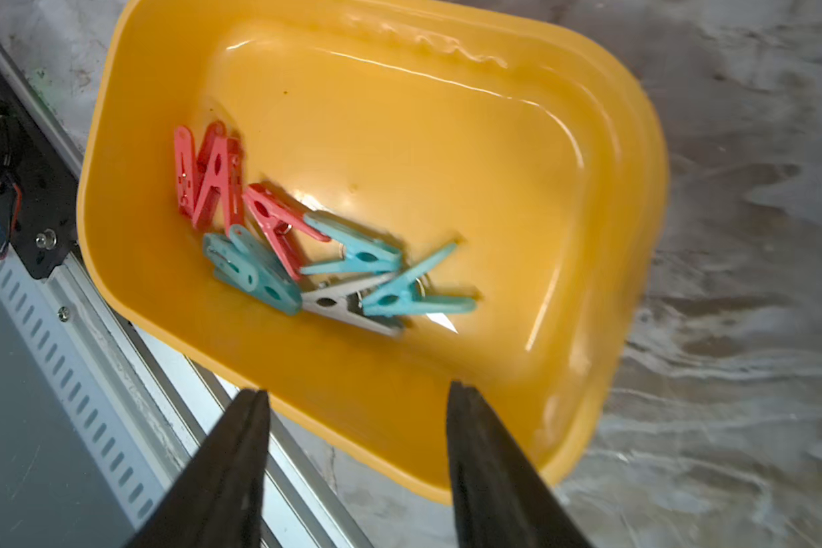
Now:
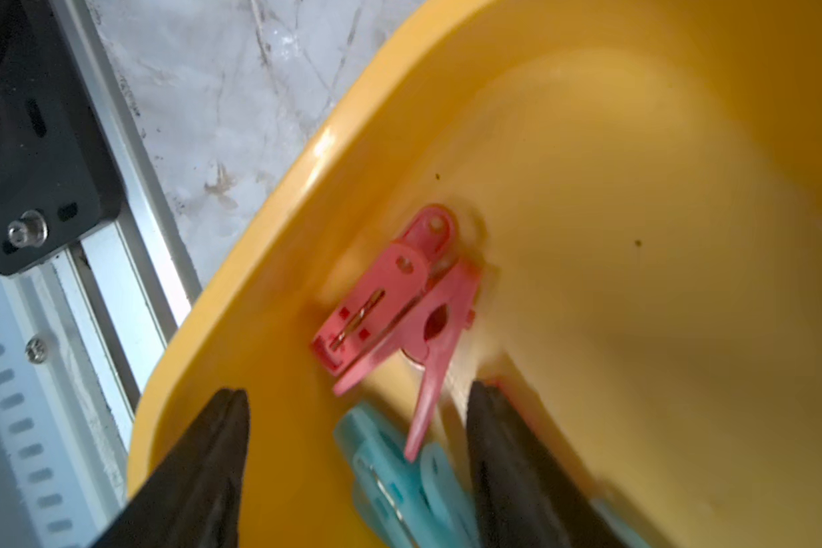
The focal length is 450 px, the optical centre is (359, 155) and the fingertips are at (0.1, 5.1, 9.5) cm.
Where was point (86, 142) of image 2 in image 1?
[67, 181]
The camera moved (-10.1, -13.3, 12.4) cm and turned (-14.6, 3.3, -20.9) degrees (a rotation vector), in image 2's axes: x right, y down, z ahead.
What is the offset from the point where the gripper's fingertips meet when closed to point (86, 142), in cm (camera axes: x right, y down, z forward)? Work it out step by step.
Match in image 1: (67, 181)
Lens distortion: small
Corrected for the turn = (67, 181) rotated by (14.6, -3.3, 20.9) degrees = (46, -56)
Shift in y = -56 - 142 = -198 px
Pixels from centre = -56 - 155 = -211 px
Depth = (focal length · move down - pixels from centre · move ahead) / shift = (450 · (-13.3) - (-211) · 12.4) / (-198) = (-5985 - (-2616.4)) / (-198) = -3368.6 / (-198) = 17.0 cm
Right of the camera = (x - centre x) · depth / focal length = (86 - 359) · 17.0 / 450 = -10.3 cm
Down from the camera = (y - centre y) · depth / focal length = (142 - 155) · 17.0 / 450 = -0.5 cm
From the fingertips = (right, down, depth) - fingertips = (-10.3, -0.5, 17.0) - (0.1, 5.1, 9.5) = (-10.4, -5.6, 7.5) cm
Between the fingers? no
